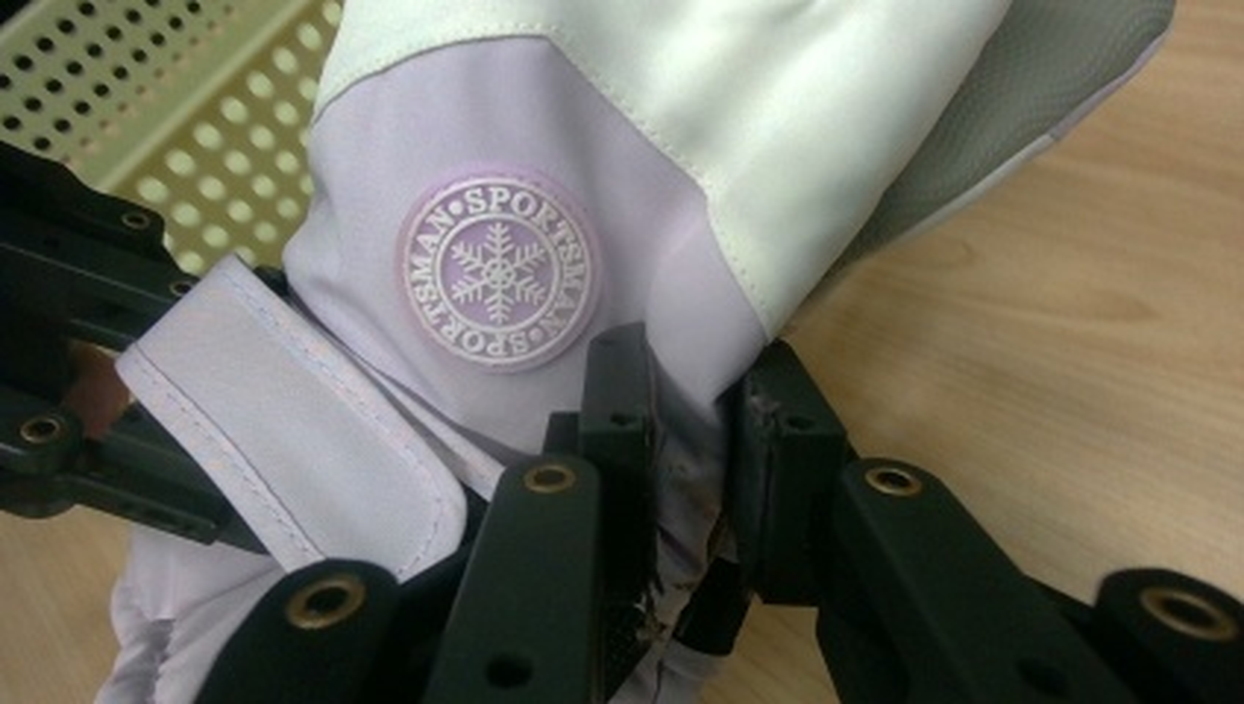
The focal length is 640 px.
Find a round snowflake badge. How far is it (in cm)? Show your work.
Position in the image: (500, 271)
Endpoints: (497, 171), (497, 368)
Size in the image = 368 − 171 = 197 px
True size ≈ 2.6 cm
Depth = focal length × true size ÷ size in the image = 640 × 2.6 ÷ 197 = 8.4 cm
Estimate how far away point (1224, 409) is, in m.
0.17
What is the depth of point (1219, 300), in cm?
18.5
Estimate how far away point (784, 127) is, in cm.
7.8
